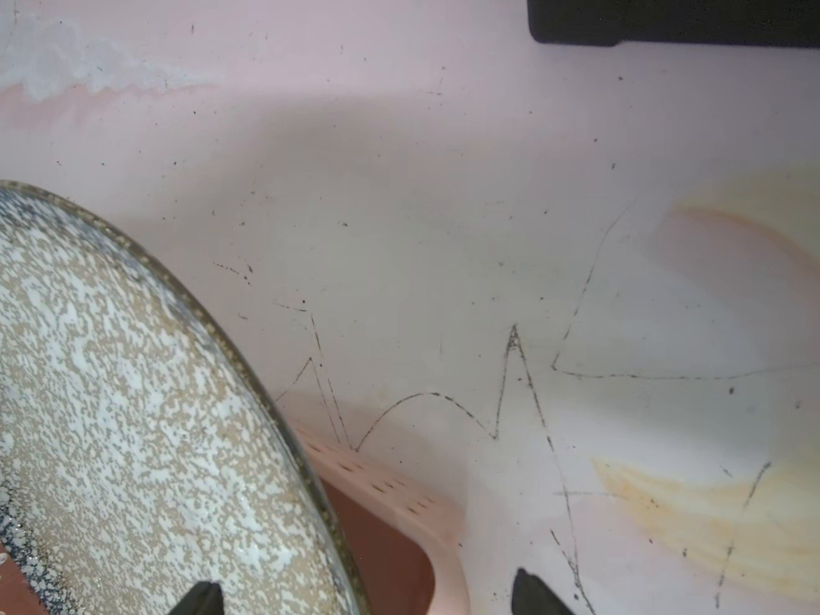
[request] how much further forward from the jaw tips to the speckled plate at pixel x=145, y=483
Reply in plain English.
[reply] The speckled plate at pixel x=145, y=483 lies ahead of the gripper tips, along the gripper axis, by 6.8 cm.
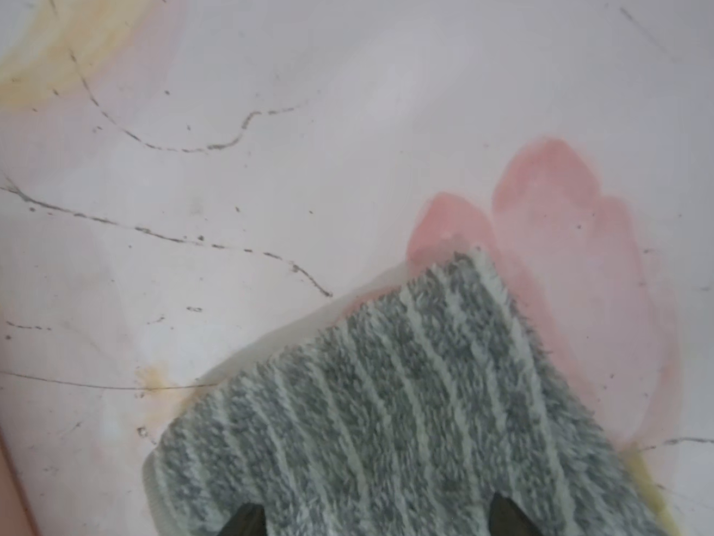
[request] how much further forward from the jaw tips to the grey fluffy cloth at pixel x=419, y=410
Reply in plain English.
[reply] The grey fluffy cloth at pixel x=419, y=410 lies ahead of the gripper tips, along the gripper axis, by 3.1 cm.
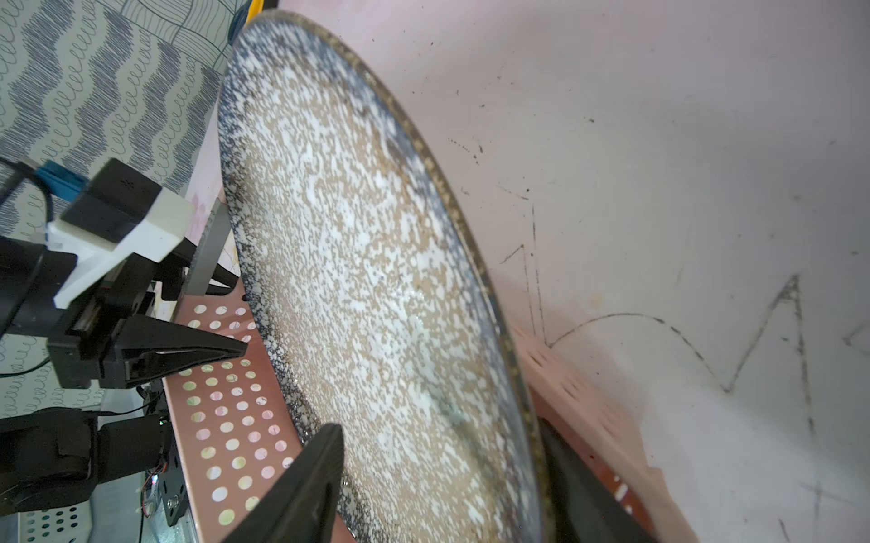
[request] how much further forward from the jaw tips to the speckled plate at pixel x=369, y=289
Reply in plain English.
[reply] The speckled plate at pixel x=369, y=289 lies ahead of the gripper tips, along the gripper axis, by 4.8 cm.
